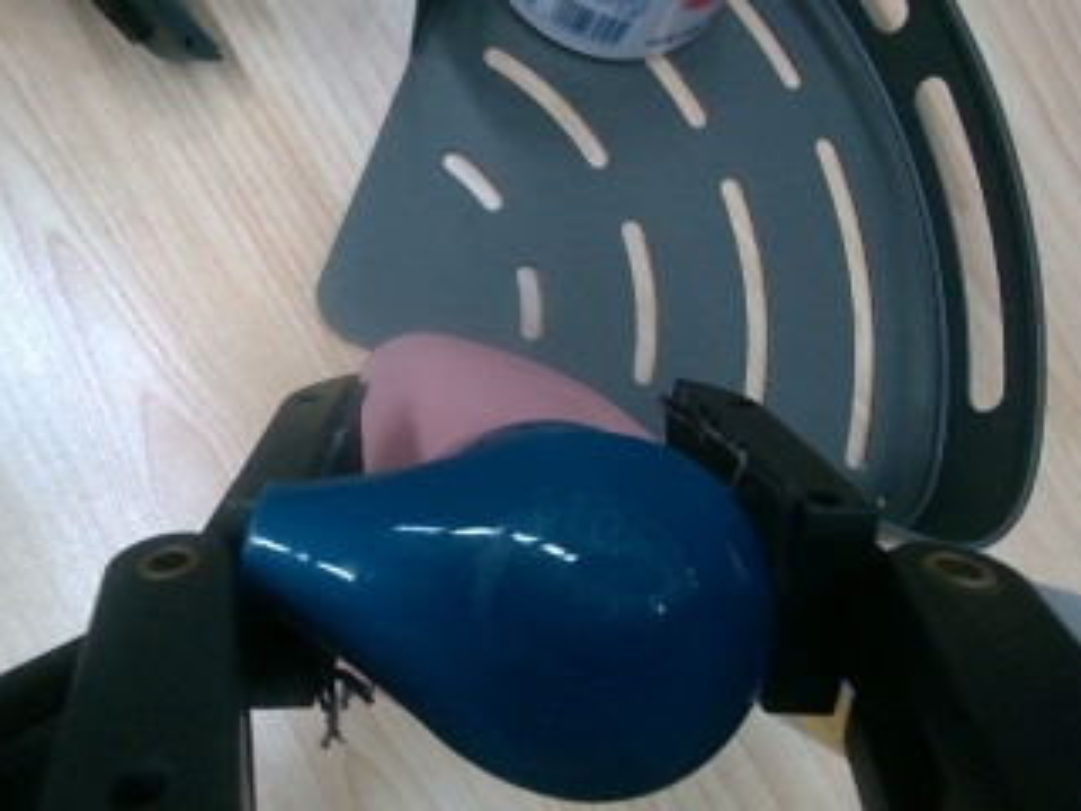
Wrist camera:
Tell me if the blue bulb at (528, 576) is wider than 3 centimeters. Return a boolean.
true
